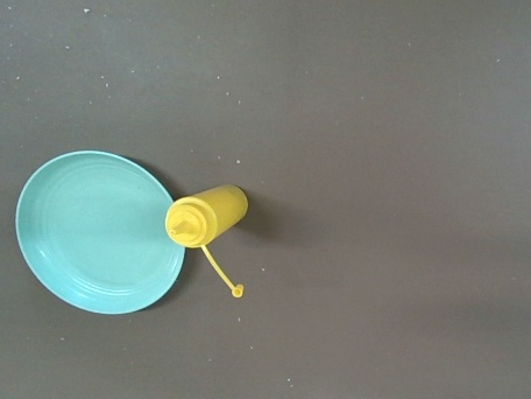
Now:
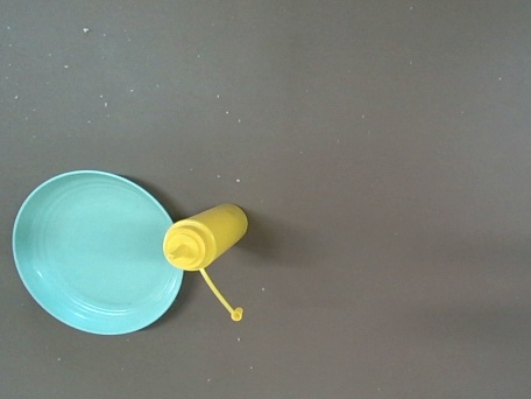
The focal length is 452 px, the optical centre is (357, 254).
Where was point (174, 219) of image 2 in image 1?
[175, 198]
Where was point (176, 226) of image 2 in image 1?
[178, 203]
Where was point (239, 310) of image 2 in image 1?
[240, 287]
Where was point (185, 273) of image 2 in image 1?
[187, 251]
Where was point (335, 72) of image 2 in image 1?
[335, 54]
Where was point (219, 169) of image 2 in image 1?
[219, 150]
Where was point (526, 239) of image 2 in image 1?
[523, 221]
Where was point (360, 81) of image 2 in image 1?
[359, 62]
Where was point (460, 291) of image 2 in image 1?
[457, 272]
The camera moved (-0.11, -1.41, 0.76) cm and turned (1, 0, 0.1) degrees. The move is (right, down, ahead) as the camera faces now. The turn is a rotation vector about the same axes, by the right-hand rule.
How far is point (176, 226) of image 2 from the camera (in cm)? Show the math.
Same point in image 1: (178, 203)
Lens distortion: small
Without the rotation = (178, 203) rotated by (-1, 0, -0.1) degrees = (178, 211)
Parallax in y = 211 - 226 = -15 px
Pixels from centre = 211 - 254 = -43 px
Depth = (focal length * move down - pixels from centre * move ahead) / parallax = (452 * (-1.41) - (-43) * 0.76) / (-15) = (-637.32 - (-32.68)) / (-15) = -604.64 / (-15) = 40.3 cm
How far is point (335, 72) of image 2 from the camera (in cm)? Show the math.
Same point in image 1: (335, 54)
Lens distortion: small
Without the rotation = (335, 54) rotated by (-1, 0, -0.1) degrees = (335, 63)
Parallax in y = 63 - 72 = -9 px, too small to triangulate
Depth ~ 50.4 cm
